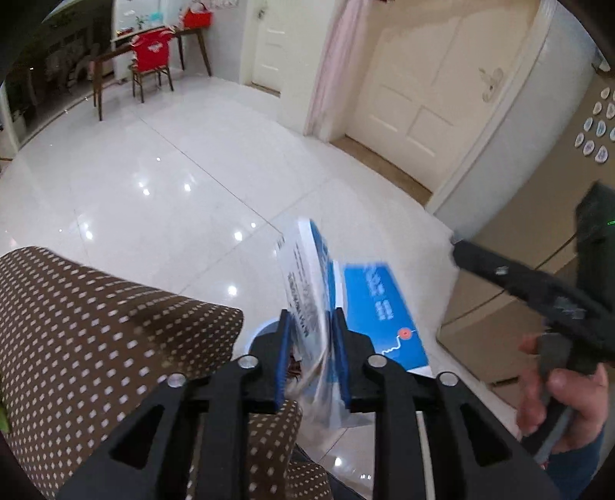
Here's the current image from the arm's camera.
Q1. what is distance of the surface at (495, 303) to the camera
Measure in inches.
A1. 24in.

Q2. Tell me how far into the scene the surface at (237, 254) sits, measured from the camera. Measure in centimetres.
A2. 93cm.

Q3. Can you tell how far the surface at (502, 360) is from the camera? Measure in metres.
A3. 0.65m.

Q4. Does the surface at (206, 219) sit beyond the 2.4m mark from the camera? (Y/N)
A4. N.

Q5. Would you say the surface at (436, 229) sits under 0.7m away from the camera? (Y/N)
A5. N.

